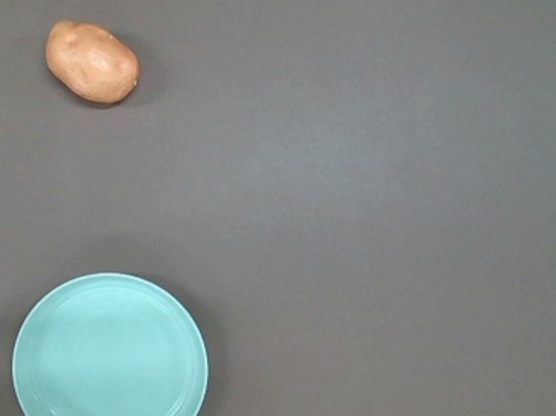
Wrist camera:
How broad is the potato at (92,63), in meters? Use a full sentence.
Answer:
Side to side, the width of the potato at (92,63) is about 0.092 meters.
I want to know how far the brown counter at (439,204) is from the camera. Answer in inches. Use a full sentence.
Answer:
The estimated depth of the brown counter at (439,204) from the camera is 23.9 inches.
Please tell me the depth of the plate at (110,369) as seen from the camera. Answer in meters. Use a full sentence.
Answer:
From where the picture was taken, the plate at (110,369) is about 0.615 meters away.
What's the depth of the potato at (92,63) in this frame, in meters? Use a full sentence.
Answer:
Looking through the camera, the potato at (92,63) is about 0.546 meters away.
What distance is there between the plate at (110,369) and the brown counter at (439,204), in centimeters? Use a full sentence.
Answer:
The distance from the plate at (110,369) to the brown counter at (439,204) is 38.3 centimeters.
